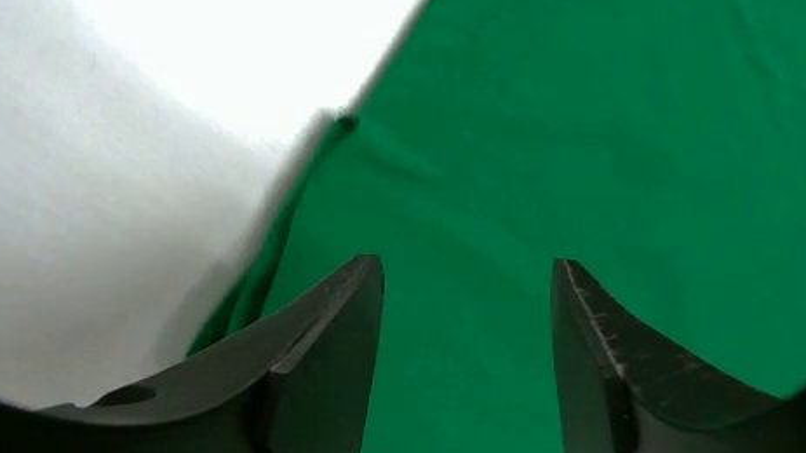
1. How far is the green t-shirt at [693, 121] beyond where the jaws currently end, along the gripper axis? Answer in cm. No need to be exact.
14
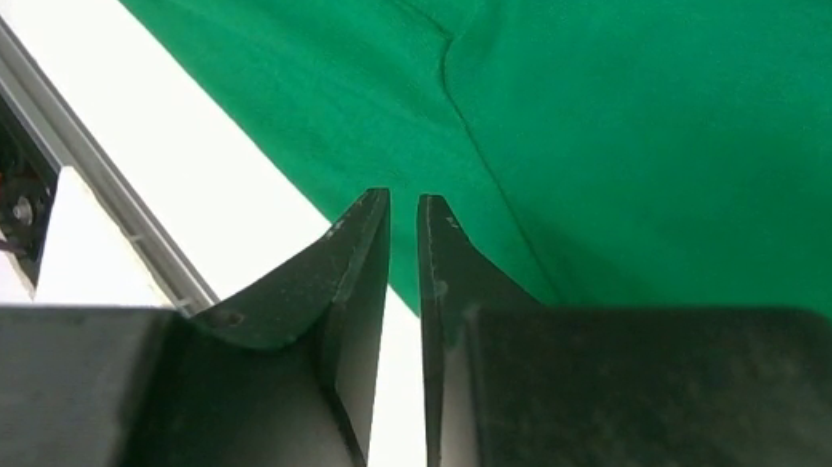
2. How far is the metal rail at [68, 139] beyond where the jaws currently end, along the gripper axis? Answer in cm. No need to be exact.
17
